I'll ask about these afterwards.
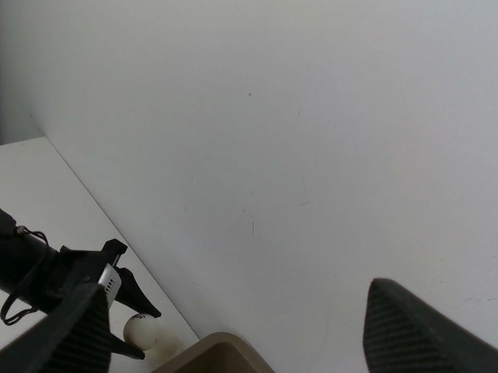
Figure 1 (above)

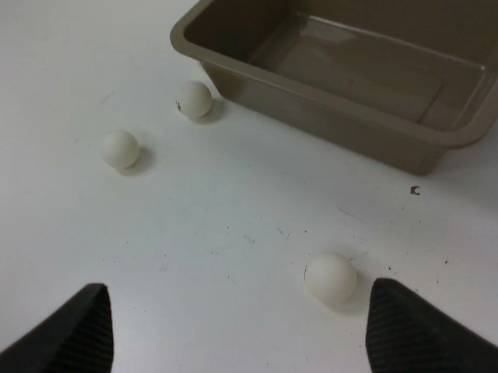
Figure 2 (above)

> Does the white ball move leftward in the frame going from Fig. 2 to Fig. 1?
Yes
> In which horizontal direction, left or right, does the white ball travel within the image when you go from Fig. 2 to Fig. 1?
Left
